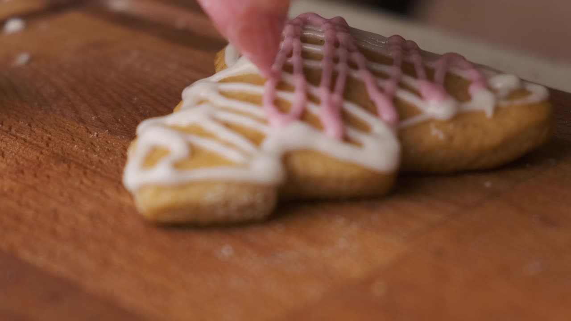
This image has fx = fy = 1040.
> Verify: point [193, 69] has smaller depth from the camera than point [31, 239]. (Y/N)
N
> Can you measure the gingerbread cookie at pixel [326, 125] to point [193, 69]? Roughly is fine.
8 cm
> Depth reading at point [482, 137]? Roughly is fine.
20 cm
> Point [255, 87] from point [482, 137], distance? Roughly is fine.
4 cm
> How far is the gingerbread cookie at pixel [326, 125] from me, looking through this camera? Roughly is fine.
19 cm
> Report the depth value at point [255, 87]. Roughly is fine.
20 cm
